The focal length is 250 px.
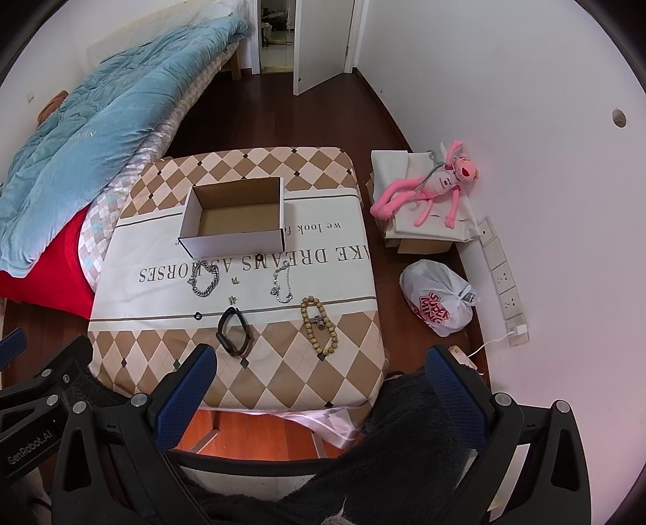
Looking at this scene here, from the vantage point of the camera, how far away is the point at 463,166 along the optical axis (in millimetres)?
683

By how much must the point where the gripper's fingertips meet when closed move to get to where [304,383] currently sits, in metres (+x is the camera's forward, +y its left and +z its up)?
(0.222, 0.026, -0.128)

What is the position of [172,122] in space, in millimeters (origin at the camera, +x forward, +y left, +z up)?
(648, 529, 543)

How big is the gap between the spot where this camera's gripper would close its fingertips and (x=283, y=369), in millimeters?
260

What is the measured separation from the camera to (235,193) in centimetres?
44.5

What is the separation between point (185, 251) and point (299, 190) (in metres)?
0.265

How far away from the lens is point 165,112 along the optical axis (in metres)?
0.569

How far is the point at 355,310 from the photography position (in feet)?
1.329

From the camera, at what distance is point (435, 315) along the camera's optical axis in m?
0.709

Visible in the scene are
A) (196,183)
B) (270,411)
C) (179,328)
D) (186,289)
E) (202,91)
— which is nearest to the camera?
(270,411)

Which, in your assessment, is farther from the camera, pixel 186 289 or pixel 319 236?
pixel 319 236

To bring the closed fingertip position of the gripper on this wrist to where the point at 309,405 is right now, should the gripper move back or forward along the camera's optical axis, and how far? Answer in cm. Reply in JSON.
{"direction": "forward", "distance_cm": 21.1}

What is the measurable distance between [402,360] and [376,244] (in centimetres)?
46.3

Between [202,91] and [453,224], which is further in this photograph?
[202,91]

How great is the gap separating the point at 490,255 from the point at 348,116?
1258 mm

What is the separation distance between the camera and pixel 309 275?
1.395 ft

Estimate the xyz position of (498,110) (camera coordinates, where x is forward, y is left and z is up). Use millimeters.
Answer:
(514, -571, 528)

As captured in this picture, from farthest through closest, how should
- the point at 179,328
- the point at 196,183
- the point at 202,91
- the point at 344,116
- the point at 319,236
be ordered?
the point at 344,116 → the point at 202,91 → the point at 196,183 → the point at 319,236 → the point at 179,328

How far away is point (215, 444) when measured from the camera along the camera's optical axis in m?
0.629

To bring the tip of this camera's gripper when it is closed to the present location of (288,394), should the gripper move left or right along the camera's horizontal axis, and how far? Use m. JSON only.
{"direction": "left", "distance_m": 0.050}

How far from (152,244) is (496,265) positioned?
3.198 ft

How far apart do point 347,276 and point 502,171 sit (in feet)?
2.120

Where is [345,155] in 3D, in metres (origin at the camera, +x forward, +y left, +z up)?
(0.564, -0.060, 0.294)

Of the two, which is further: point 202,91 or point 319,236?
point 202,91

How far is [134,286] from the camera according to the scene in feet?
1.268

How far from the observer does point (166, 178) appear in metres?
0.503

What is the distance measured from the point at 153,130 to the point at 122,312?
0.615 m
